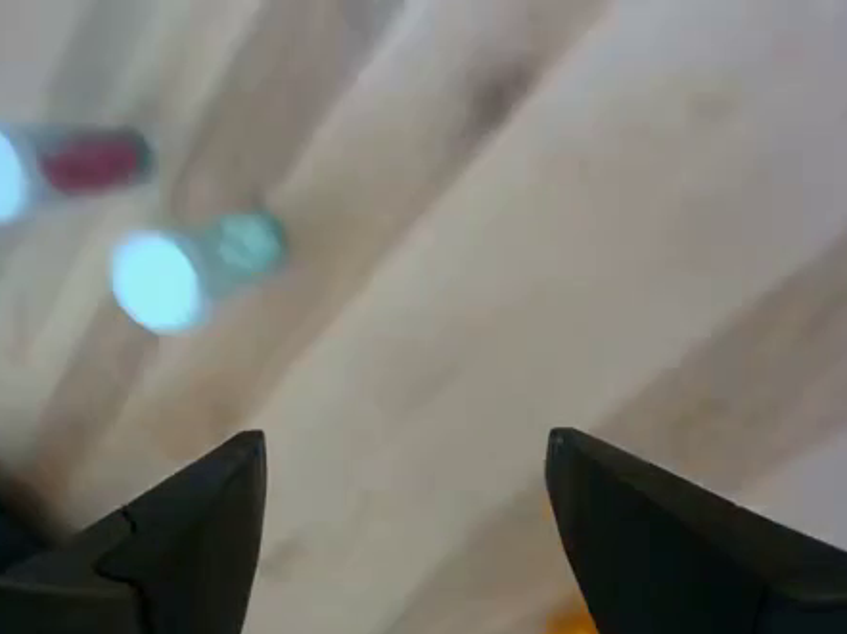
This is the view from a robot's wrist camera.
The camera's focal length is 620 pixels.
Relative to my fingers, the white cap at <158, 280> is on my left.
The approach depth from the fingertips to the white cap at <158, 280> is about 6.0 cm.
